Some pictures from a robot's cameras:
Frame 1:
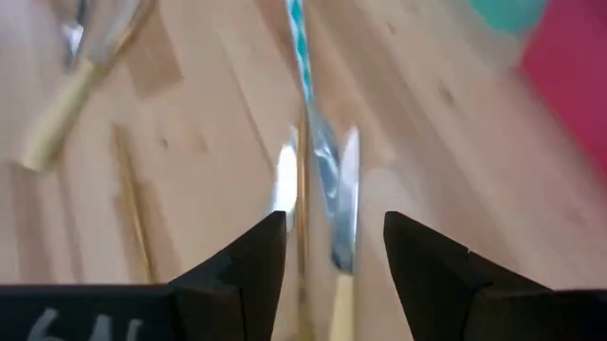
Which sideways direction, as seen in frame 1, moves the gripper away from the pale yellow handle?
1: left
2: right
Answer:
2
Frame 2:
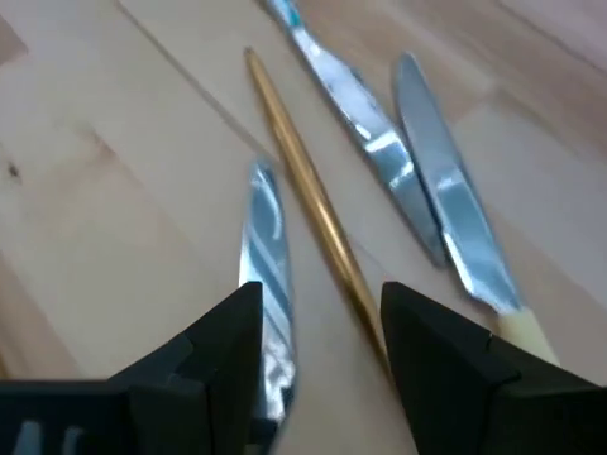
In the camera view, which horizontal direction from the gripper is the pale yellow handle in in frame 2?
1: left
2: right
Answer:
2
